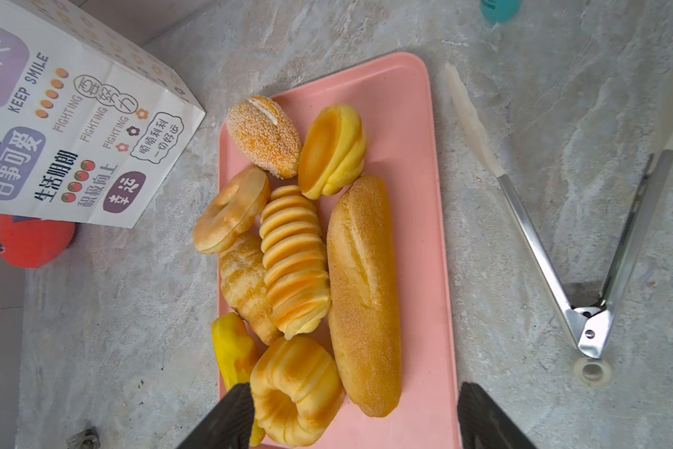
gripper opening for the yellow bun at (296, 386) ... 8.1 cm
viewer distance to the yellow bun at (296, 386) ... 25.0 cm
